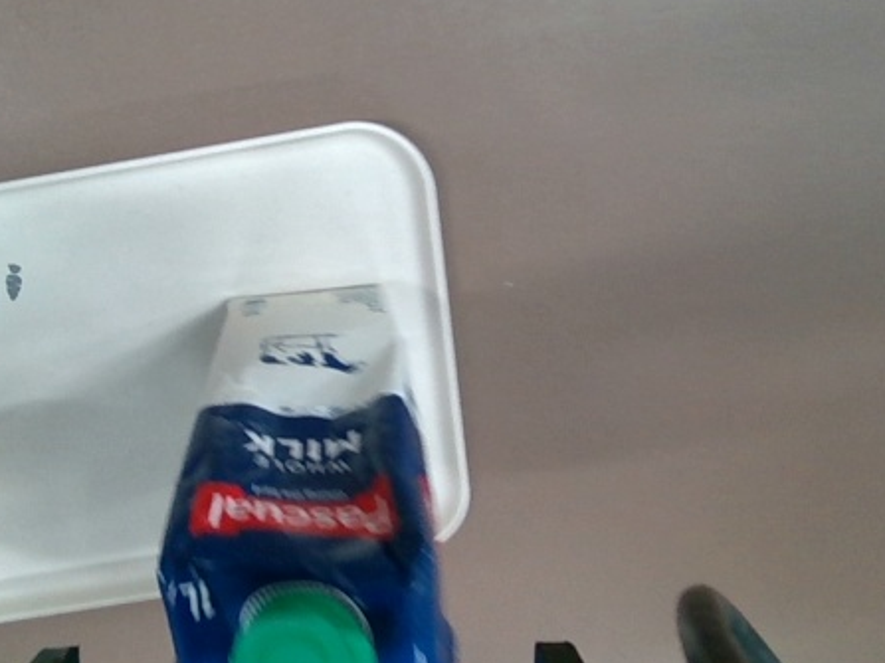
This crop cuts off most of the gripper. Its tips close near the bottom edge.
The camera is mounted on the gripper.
Say which of the tray at (x=80, y=396) and the milk at (x=305, y=592) is closer to the gripper's fingertips. -> The milk
